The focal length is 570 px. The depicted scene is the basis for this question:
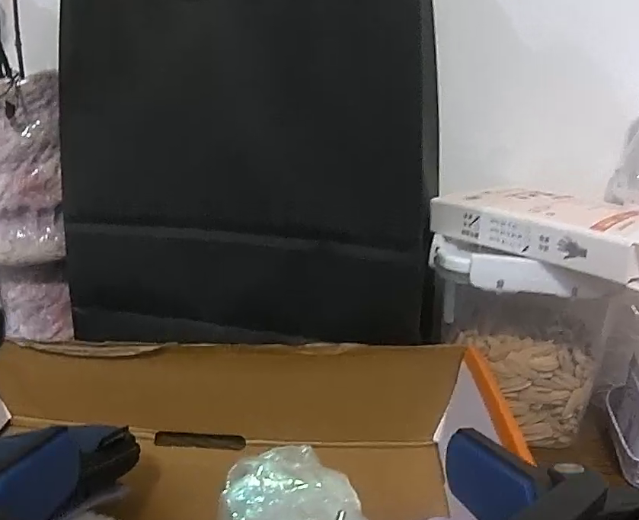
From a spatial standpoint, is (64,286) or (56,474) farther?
(64,286)

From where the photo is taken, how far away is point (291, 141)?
316mm

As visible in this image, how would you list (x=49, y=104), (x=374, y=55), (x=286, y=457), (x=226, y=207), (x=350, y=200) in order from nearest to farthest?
(x=286, y=457)
(x=374, y=55)
(x=350, y=200)
(x=226, y=207)
(x=49, y=104)

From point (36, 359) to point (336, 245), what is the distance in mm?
203

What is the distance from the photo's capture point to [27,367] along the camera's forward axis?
0.329m

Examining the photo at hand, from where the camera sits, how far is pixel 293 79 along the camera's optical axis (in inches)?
12.00

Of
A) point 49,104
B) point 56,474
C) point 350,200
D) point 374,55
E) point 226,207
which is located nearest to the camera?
point 56,474

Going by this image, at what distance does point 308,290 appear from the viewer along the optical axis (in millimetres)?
336

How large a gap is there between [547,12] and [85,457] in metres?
0.394

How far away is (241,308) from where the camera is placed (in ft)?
1.165

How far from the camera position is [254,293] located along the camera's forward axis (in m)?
0.349

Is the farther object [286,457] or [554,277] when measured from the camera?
[554,277]

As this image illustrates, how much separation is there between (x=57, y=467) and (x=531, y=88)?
375mm

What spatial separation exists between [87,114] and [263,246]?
0.153 meters

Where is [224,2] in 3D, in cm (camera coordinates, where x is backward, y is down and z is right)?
(-30.7, -15.2, -5.3)

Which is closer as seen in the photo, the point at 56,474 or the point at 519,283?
the point at 56,474

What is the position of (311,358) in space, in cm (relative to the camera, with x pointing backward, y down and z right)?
(-31.8, 5.6, -0.4)

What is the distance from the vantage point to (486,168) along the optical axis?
1.309ft

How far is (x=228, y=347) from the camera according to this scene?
319 millimetres

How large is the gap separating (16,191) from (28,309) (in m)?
0.103

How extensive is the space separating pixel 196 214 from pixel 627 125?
1.007 feet

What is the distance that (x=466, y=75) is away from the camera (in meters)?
0.382

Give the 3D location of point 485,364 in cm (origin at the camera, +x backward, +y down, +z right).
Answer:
(-29.2, 5.5, 9.0)
